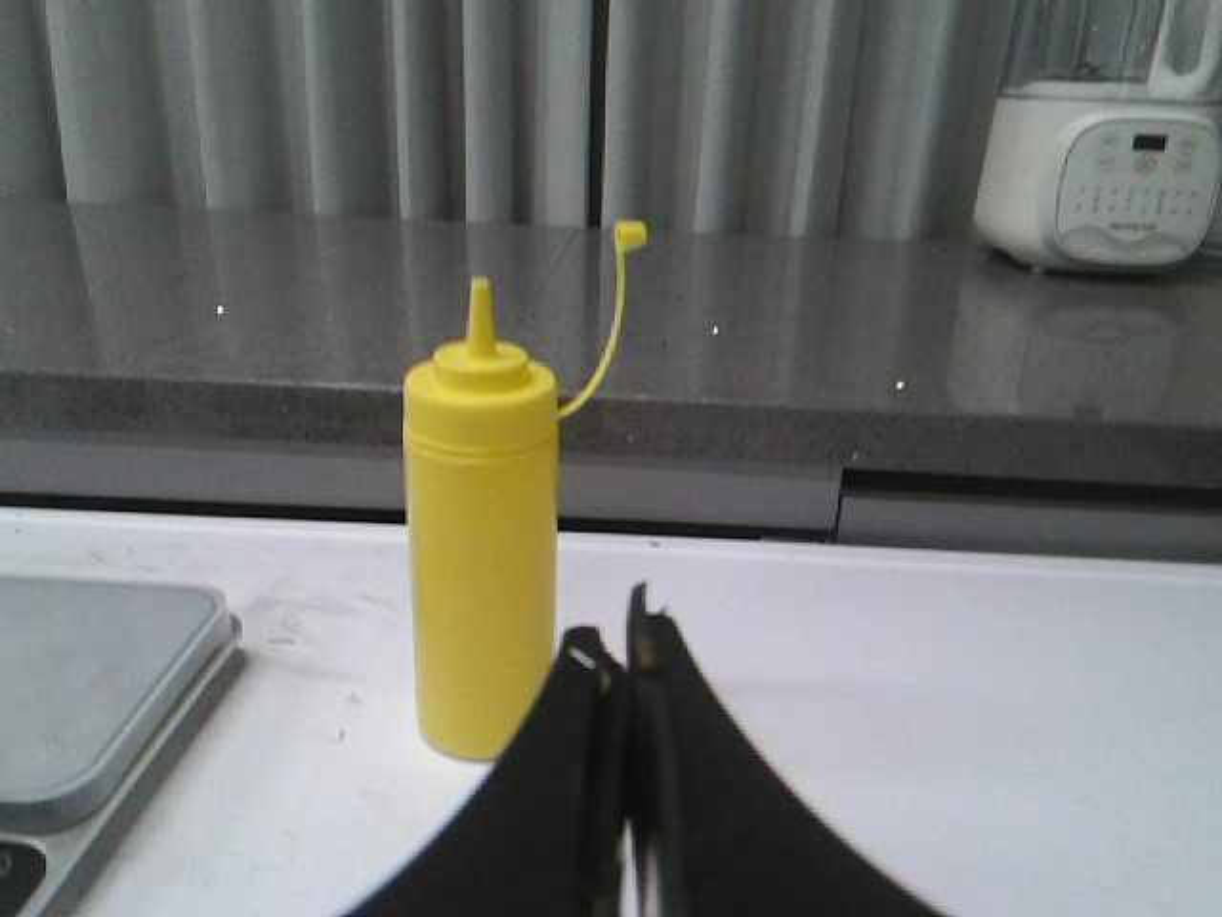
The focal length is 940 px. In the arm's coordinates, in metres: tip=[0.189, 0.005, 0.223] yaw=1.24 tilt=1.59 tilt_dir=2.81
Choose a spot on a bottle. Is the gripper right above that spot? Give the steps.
Bottle: pixel (482, 419)
Going straight down, the gripper lands: below the image
Offset right in the image ≈ -0.052 m
Offset up in the image ≈ 0.237 m
Image right, in the arm's axes = (cos(yaw), sin(yaw)) = (cos(1.24), sin(1.24)) = (0.325, 0.946)
Image up, in the arm's axes = (-sin(yaw), cos(yaw)) = (-0.946, 0.325)
Move = offset right × image right + offset up × image up = -0.052 × (0.325, 0.946) + 0.237 × (-0.946, 0.325) = (-0.241, 0.028) m
Goal = tip + move = (0.189, 0.005) + (-0.241, 0.028) = (-0.052, 0.033) m
Distance to move = √((-0.241)² + 0.028²) = 0.243 m
Lined up (within 0.02 m)? 0.243 ≥ 0.02, so no
